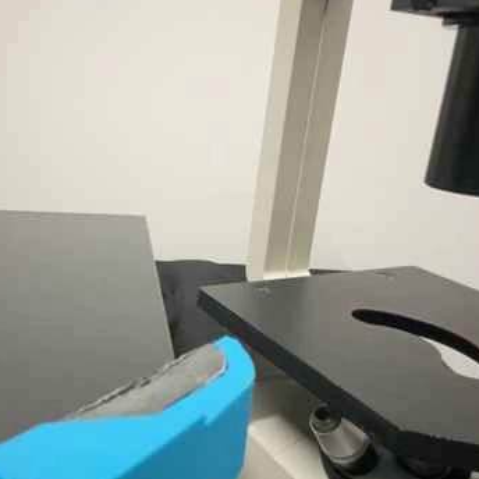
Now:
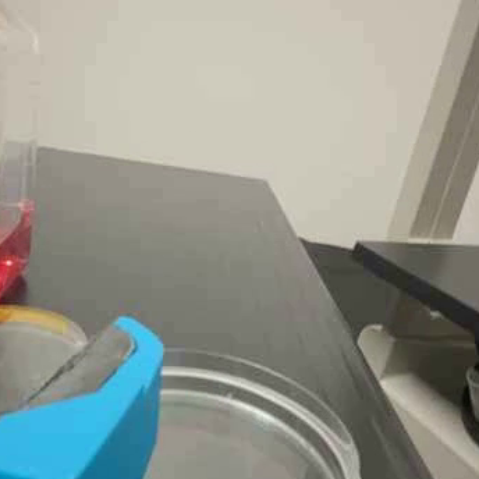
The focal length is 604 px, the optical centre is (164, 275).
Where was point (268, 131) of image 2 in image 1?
[164, 157]
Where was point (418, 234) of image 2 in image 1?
[273, 267]
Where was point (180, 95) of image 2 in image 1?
[71, 129]
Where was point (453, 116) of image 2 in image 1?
[285, 147]
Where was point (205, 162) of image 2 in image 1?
[106, 194]
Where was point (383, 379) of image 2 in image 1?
[250, 423]
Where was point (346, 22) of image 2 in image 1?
[225, 45]
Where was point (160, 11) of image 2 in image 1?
[39, 48]
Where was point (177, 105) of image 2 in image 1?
[69, 139]
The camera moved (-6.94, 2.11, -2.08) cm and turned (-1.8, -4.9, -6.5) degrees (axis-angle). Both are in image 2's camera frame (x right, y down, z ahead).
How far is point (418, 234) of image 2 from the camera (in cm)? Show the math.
Match in image 1: (273, 267)
Lens distortion: small
Corrected for the turn = (273, 267) rotated by (1.8, 4.9, 6.5) degrees = (329, 263)
Shift in x = 329 - 418 = -89 px
Pixels from centre = 329 - 164 = 165 px
Depth = (focal length × move right - pixels from centre × move ahead) / shift = (604 × (-6.94) - 165 × (-2.08)) / (-89) = (-4191.76 - (-343.2)) / (-89) = -3848.56 / (-89) = 43.2 cm
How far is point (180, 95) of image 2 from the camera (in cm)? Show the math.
Match in image 1: (71, 129)
Lens distortion: small
Corrected for the turn = (71, 129) rotated by (1.8, 4.9, 6.5) degrees = (141, 103)
Shift in x = 141 - 180 = -39 px
Pixels from centre = 141 - 164 = -23 px
Depth = (focal length × move right - pixels from centre × move ahead) / shift = (604 × (-6.94) - (-23) × (-2.08)) / (-39) = (-4191.76 - 47.84) / (-39) = -4239.6 / (-39) = 108.7 cm
